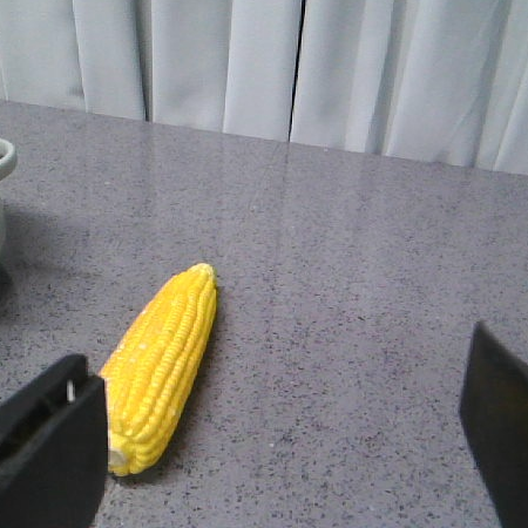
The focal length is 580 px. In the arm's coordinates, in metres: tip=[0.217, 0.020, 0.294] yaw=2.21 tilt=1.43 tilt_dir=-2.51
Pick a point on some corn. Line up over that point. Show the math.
Corn: pixel (162, 365)
Spot straight below the gripper: below the picture
Error right in the picture ≈ -0.057 m
Error up in the picture ≈ 0.162 m
Picture right, in the arm's axes = (cos(yaw), sin(yaw)) = (cos(2.21), sin(2.21)) = (-0.597, 0.803)
Picture up, in the arm's axes = (-sin(yaw), cos(yaw)) = (-0.803, -0.597)
Move = error right * picture right + error up * picture up = -0.057 * (-0.597, 0.803) + 0.162 * (-0.803, -0.597) = (-0.096, -0.142) m
New position = tip + move = (0.217, 0.020) + (-0.096, -0.142) = (0.121, -0.122) m
Distance to move = sqrt((-0.096)^2 + (-0.142)^2) = 0.171 m
Lined up before moving (within 0.02 m)? 0.171 >= 0.02, so no
